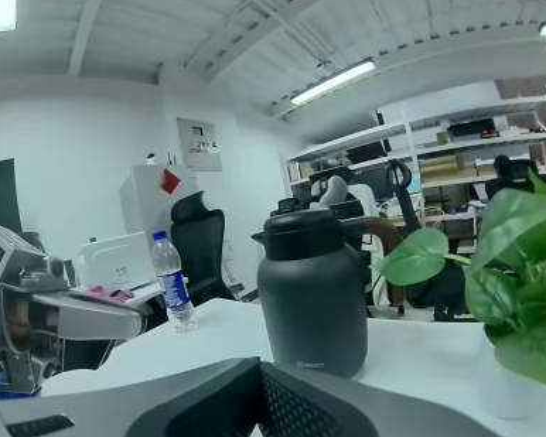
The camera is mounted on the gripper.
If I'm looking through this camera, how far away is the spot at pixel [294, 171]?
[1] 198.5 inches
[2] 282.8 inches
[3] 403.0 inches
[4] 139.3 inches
[4] 139.3 inches
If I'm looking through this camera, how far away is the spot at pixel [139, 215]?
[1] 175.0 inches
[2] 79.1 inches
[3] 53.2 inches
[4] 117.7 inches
[3] 53.2 inches
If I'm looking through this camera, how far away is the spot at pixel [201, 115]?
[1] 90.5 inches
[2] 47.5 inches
[1] 90.5 inches
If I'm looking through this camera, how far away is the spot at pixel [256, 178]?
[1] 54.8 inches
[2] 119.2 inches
[2] 119.2 inches
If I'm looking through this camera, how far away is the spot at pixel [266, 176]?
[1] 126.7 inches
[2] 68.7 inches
[1] 126.7 inches
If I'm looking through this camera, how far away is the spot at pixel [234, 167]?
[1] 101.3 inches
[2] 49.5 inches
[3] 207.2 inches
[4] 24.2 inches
[1] 101.3 inches
